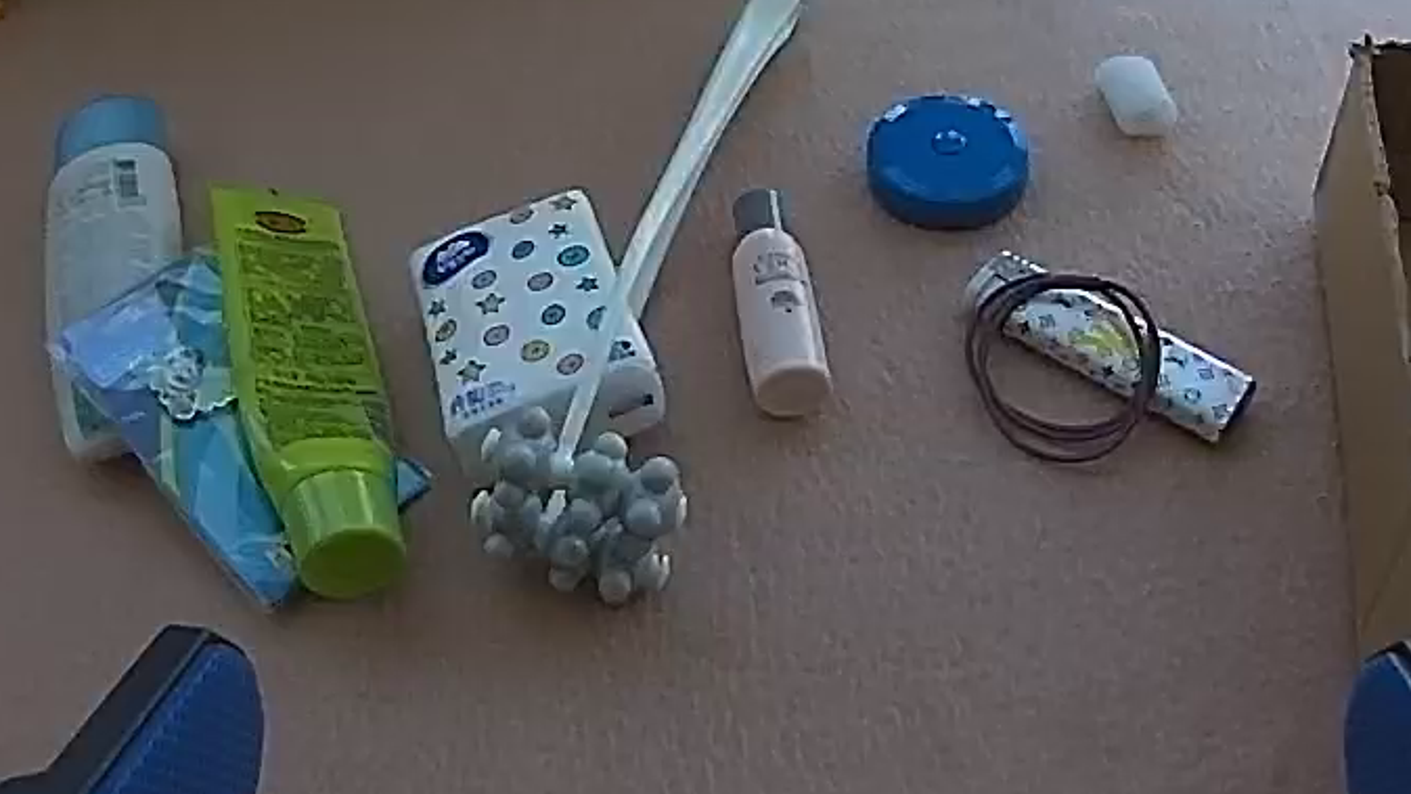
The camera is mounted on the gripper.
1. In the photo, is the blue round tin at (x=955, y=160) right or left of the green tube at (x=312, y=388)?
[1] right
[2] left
[1] right
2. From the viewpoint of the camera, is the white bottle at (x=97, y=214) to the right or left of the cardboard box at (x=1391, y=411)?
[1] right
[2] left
[2] left
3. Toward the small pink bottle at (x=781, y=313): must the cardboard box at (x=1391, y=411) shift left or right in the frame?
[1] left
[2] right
[1] left
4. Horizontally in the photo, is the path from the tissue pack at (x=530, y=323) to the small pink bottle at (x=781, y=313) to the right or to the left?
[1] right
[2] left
[1] right
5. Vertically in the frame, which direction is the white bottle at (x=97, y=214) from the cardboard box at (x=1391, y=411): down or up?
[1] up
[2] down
[1] up
